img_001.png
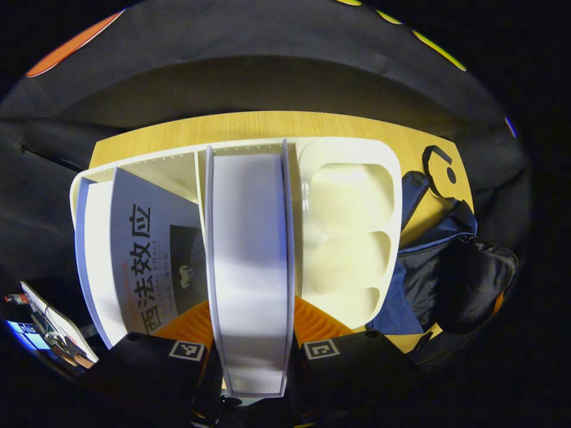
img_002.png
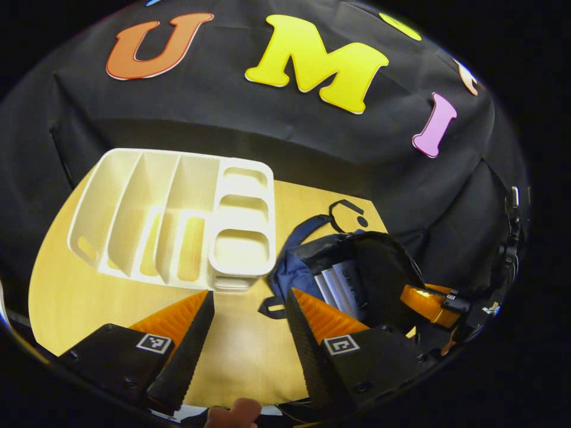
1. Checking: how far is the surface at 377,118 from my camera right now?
about 44.0 centimeters
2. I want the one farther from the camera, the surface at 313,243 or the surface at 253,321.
the surface at 313,243
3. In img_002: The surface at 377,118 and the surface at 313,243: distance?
about 44.7 centimeters
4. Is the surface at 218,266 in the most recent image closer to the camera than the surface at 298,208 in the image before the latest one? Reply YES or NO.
NO
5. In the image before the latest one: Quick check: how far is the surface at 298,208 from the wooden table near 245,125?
about 25.5 centimeters
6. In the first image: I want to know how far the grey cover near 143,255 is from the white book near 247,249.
about 6.5 centimeters
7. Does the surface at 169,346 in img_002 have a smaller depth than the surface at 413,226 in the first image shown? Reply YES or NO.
YES
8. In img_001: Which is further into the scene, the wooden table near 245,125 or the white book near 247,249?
the wooden table
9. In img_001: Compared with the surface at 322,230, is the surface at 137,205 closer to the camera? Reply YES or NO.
YES
